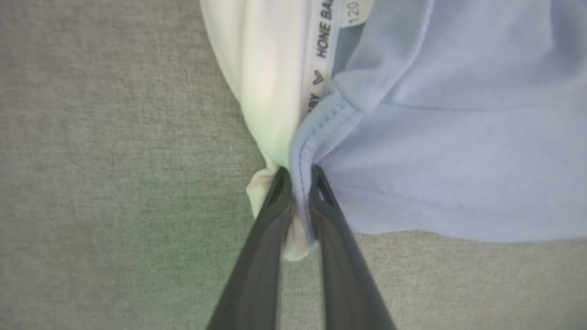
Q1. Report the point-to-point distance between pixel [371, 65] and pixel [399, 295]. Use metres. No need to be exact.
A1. Roughly 0.12 m.

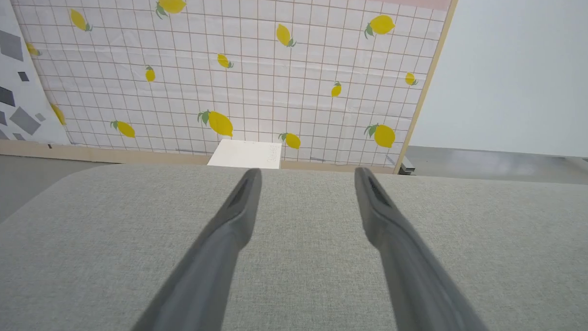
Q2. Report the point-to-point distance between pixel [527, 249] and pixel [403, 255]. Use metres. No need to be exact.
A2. Roughly 0.30 m.

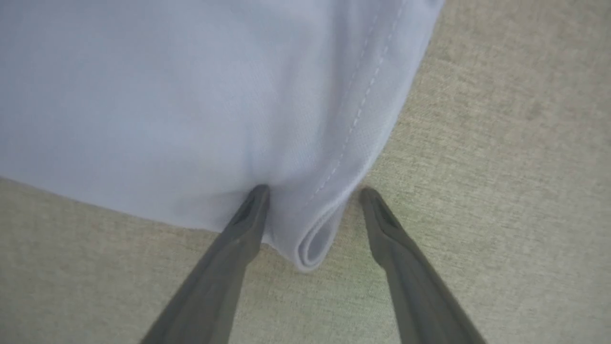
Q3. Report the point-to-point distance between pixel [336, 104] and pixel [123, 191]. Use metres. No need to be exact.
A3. Roughly 0.09 m.

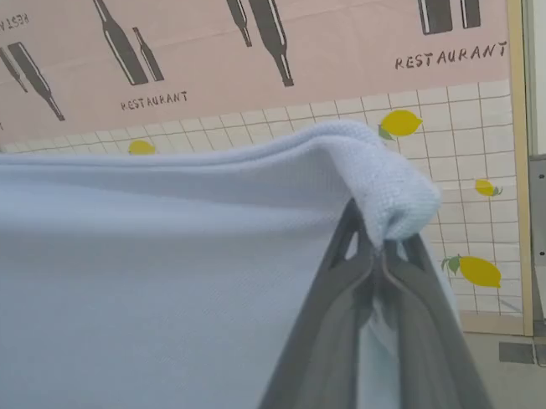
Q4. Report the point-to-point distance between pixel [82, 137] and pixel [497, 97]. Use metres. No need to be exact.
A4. Roughly 0.92 m.

